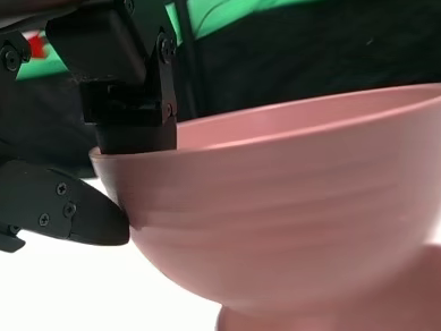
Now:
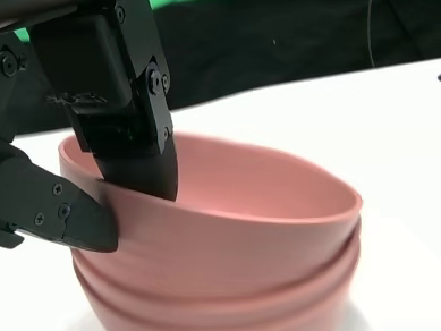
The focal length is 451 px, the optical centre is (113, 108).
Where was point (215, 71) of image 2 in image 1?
[305, 78]
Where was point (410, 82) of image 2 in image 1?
out of view
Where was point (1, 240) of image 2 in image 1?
on the gripper
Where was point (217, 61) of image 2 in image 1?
[306, 67]
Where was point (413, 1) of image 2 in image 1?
out of view
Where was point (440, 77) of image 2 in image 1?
out of view
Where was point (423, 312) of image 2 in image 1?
out of view
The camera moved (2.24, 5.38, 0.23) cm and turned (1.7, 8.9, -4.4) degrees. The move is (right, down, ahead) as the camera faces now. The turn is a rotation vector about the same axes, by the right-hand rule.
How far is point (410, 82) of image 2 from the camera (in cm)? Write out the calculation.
In image 1: out of view, so can't triangulate
Estimated depth ≈ 47.6 cm
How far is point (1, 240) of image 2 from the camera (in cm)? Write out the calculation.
In image 1: it moves with the camera, so can't triangulate
Estimated depth ≈ 10.3 cm
